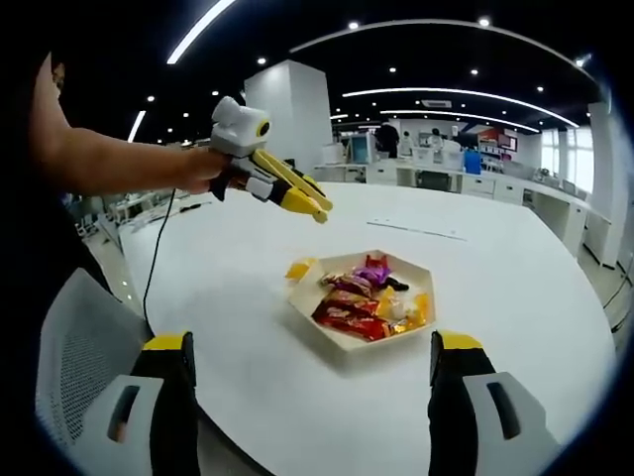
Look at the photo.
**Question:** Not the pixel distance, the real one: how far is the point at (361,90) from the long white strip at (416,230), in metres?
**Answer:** I'd say 5.065 meters.

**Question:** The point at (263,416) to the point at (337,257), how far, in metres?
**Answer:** Around 0.282 meters.

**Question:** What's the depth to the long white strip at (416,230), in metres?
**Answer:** Roughly 0.518 meters from the viewpoint.

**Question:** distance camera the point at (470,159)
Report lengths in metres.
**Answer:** Somewhere near 1.722 meters.

